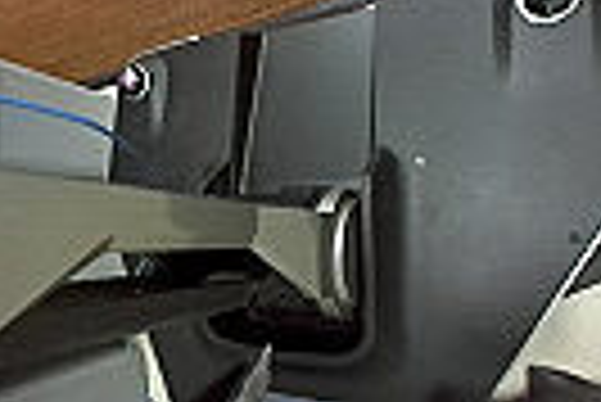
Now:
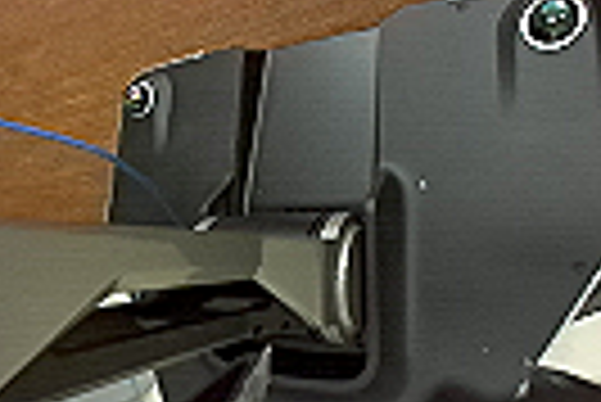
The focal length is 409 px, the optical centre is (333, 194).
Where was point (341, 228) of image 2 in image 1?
[336, 204]
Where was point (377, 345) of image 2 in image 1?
[373, 319]
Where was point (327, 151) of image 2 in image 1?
[323, 130]
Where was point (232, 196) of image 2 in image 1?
[230, 176]
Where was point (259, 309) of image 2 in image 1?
[255, 278]
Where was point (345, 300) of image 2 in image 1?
[341, 272]
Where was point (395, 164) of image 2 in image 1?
[391, 142]
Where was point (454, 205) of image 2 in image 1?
[450, 181]
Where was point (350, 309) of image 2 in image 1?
[346, 281]
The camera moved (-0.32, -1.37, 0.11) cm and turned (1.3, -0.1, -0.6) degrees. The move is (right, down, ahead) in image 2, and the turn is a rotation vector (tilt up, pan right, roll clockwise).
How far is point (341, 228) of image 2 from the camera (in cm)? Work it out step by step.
In image 1: (336, 204)
Lens distortion: small
Corrected for the turn = (336, 204) rotated by (-1.3, 0.1, 0.6) degrees = (337, 213)
Shift in y = 213 - 228 = -15 px
Pixels from centre = 213 - 194 = 19 px
Depth = (focal length · move down - pixels from centre · move ahead) / shift = (409 · (-1.37) - 19 · 0.11) / (-15) = (-560.33 - 2.09) / (-15) = -562.42 / (-15) = 37.5 cm
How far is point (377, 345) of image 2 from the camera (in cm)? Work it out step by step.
In image 1: (373, 319)
Lens distortion: small
Corrected for the turn = (373, 319) rotated by (-1.3, 0.1, 0.6) degrees = (373, 330)
Shift in y = 330 - 345 = -15 px
Pixels from centre = 330 - 194 = 136 px
Depth = (focal length · move down - pixels from centre · move ahead) / shift = (409 · (-1.37) - 136 · 0.11) / (-15) = (-560.33 - 14.96) / (-15) = -575.29 / (-15) = 38.4 cm
